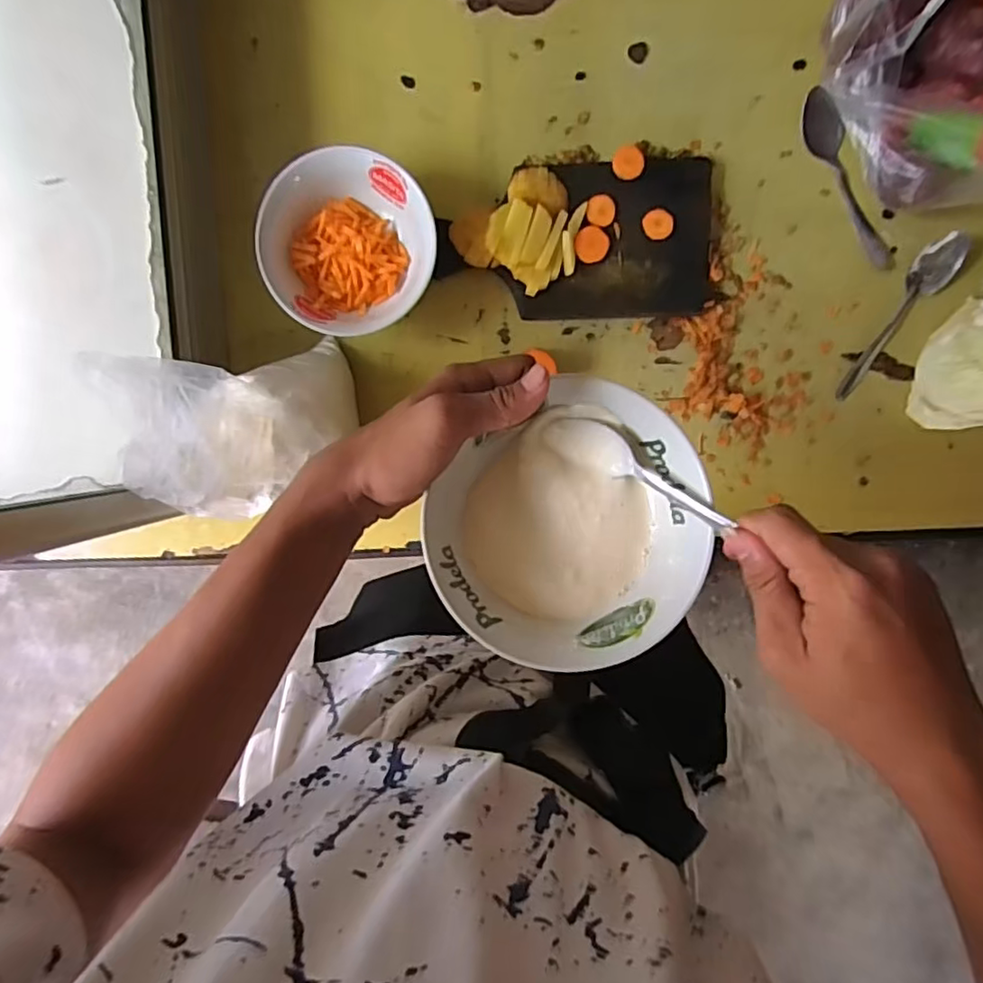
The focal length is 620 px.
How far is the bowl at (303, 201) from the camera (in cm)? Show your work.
Opposite edges: (342, 145), (342, 338)
Physical size across the view ≈ 17.4 cm
Size in pixels = 338 − 145 = 193 px
Distance = focal length × physical size / size in pixels = 620 × 17.4 / 193 = 55.9 cm
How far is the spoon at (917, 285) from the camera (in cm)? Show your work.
Opposite edges: (972, 243), (836, 394)
Physical size across the view ≈ 18.9 cm
Size in pixels = √((972 − 836)² + (394 − 243)²) = 203 px
Distance = focal length × physical size / size in pixels = 620 × 18.9 / 203 = 57.7 cm
